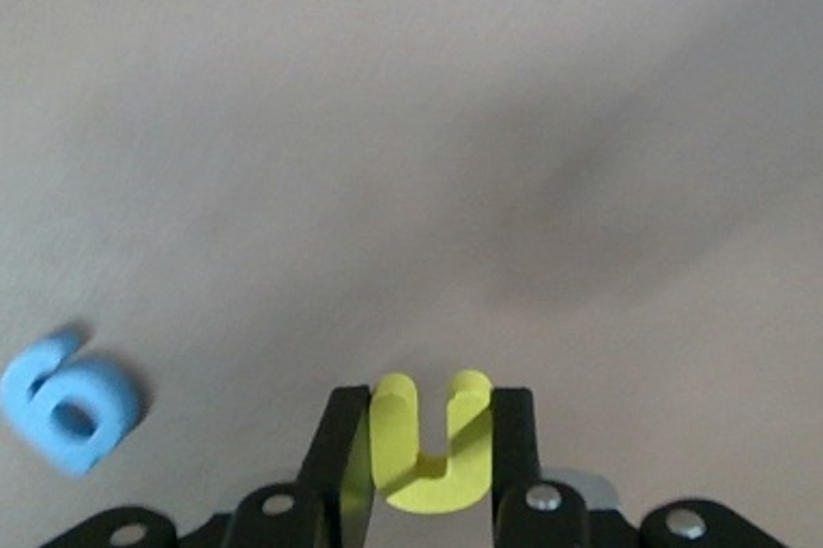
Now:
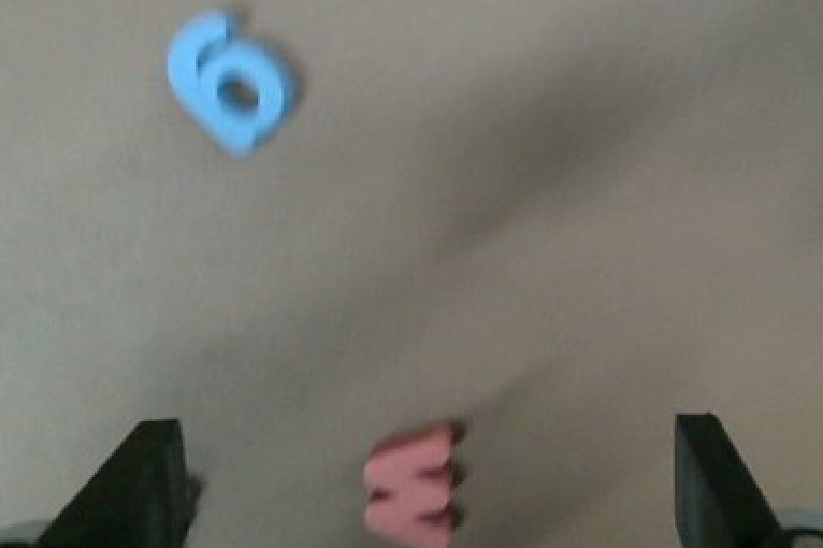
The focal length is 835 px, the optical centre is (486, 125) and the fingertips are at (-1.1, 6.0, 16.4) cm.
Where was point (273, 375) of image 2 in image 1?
out of view
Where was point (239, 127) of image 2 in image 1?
[75, 449]
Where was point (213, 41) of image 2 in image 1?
[47, 369]
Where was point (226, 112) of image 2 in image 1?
[61, 437]
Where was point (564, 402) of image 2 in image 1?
out of view
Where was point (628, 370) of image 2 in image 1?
out of view
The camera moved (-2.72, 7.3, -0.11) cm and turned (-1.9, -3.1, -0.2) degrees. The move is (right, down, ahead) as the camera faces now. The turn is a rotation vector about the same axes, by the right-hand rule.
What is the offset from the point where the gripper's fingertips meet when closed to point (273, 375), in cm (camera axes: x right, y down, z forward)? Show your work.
In image 1: out of view, so can't triangulate
Estimated depth ≈ 23.3 cm
Right of the camera = (x - centre x) × depth / focal length = (273 - 486) × 23.3 / 835 = -5.9 cm
Down from the camera = (y - centre y) × depth / focal length = (375 - 125) × 23.3 / 835 = 7.0 cm
From the fingertips = (right, down, depth) - fingertips = (-5.9, 7.0, 23.3) - (-1.1, 6.0, 16.4) = (-4.8, 1.0, 6.9) cm
Is that point where the fingertips would close? no
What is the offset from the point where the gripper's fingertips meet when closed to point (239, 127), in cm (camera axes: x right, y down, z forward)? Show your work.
In image 1: (75, 449)
Lens distortion: small
Corrected for the turn = (75, 449) rotated by (1.9, 3.1, 0.2) degrees = (133, 409)
Parallax in y = 409 - 127 = 282 px
Pixels from centre = 409 - 125 = 284 px
Depth = (focal length × move down - pixels from centre × move ahead) / parallax = (835 × 7.3 - 284 × (-0.11)) / 282 = (6095.5 - (-31.24)) / 282 = 6126.74 / 282 = 21.7 cm
Right of the camera = (x - centre x) × depth / focal length = (239 - 486) × 21.7 / 835 = -6.4 cm
Down from the camera = (y - centre y) × depth / focal length = (127 - 125) × 21.7 / 835 = 0.1 cm
From the fingertips = (right, down, depth) - fingertips = (-6.4, 0.1, 21.7) - (-1.1, 6.0, 16.4) = (-5.3, -5.9, 5.3) cm
Is that point where the fingertips would close? no
